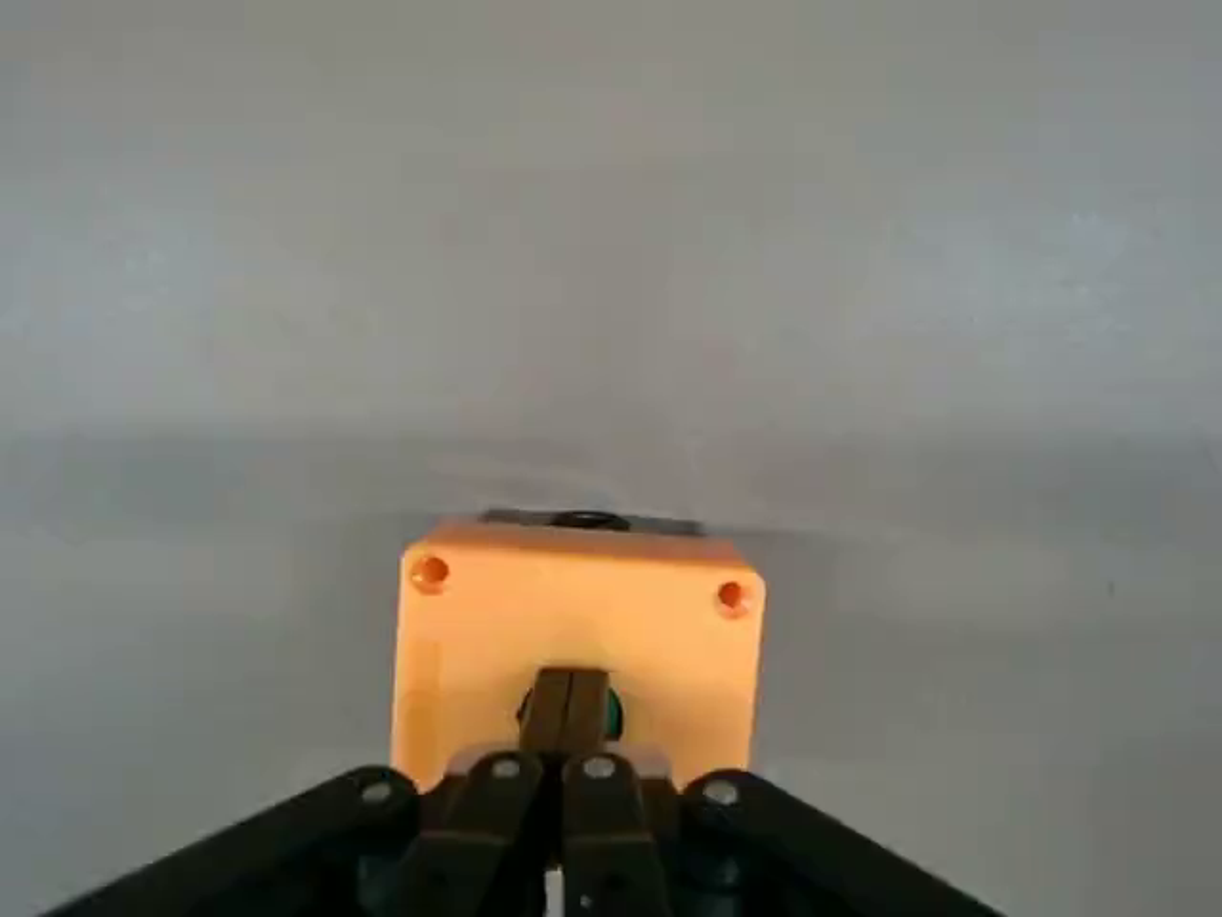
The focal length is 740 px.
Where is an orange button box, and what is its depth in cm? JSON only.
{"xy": [581, 640], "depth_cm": 16.6}
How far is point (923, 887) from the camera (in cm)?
8.4
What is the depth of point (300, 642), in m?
0.231
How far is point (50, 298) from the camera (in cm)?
22.1
